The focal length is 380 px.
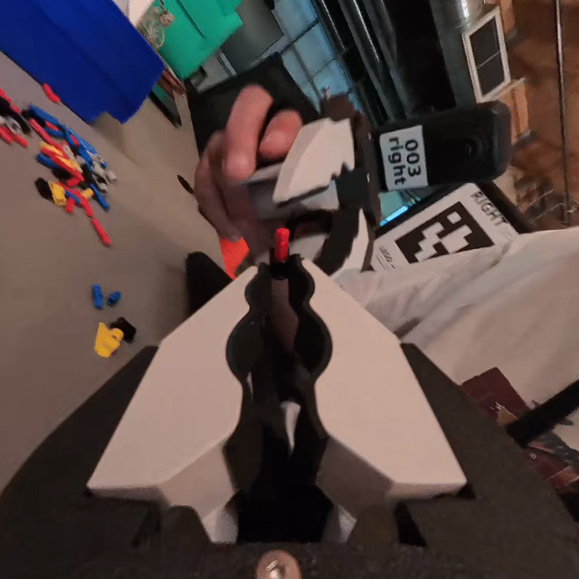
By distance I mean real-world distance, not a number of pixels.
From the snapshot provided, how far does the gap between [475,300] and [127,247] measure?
0.324 meters

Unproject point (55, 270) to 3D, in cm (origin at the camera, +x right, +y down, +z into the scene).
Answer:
(-14.0, -1.0, 22.4)

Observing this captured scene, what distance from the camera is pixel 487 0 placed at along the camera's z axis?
3891 mm

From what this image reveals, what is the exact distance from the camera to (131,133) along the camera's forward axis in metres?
0.506

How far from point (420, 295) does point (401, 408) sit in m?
0.360

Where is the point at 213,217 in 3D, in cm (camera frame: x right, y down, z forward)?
(-5.3, -4.8, 26.4)

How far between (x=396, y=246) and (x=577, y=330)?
0.536m

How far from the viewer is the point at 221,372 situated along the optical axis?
0.282 feet

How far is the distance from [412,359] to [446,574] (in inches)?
1.93

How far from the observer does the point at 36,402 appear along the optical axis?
0.163m

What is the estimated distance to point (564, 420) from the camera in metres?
0.262

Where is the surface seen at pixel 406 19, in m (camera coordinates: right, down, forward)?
(1.463, -3.351, 4.992)

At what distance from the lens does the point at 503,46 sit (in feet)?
11.401

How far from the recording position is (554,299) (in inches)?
13.02

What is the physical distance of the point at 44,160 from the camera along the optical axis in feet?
0.919

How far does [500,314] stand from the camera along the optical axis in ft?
1.128

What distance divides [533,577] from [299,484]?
0.782 ft
